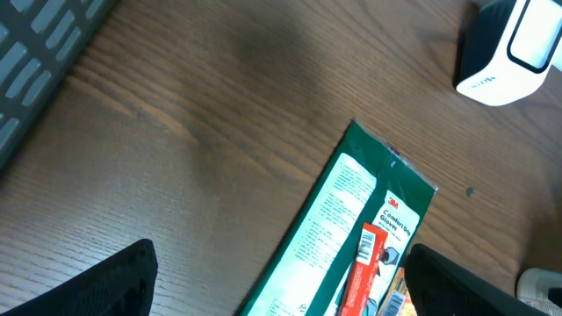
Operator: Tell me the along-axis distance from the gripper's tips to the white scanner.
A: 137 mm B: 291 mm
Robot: B
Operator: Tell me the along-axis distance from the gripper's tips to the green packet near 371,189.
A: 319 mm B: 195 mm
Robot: B
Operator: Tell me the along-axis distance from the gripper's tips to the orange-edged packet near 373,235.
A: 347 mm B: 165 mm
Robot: B
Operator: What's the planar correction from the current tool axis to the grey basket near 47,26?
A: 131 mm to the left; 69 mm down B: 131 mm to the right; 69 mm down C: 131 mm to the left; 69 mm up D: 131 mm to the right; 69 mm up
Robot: C
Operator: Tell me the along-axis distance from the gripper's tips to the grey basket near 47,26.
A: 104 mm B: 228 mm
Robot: A
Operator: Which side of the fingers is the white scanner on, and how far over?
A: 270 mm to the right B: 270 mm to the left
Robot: A
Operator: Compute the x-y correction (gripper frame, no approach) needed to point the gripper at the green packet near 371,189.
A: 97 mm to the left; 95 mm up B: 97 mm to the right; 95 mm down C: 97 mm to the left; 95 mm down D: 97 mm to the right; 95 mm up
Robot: B
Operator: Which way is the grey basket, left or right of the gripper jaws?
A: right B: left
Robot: B
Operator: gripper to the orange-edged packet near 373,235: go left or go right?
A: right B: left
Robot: A
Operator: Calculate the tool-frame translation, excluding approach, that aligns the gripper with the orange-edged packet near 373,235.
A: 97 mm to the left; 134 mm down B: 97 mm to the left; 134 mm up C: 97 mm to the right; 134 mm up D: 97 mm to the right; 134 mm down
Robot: D
